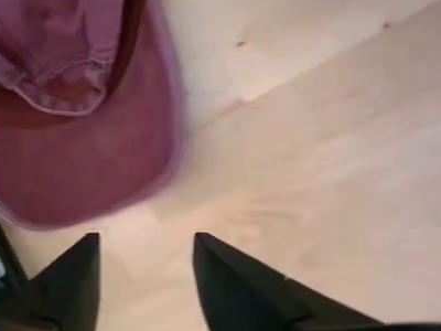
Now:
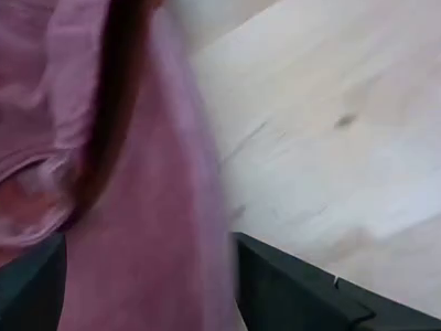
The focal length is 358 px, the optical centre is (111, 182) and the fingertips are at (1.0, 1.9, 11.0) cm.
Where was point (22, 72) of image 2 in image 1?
[63, 8]
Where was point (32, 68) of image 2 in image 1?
[69, 5]
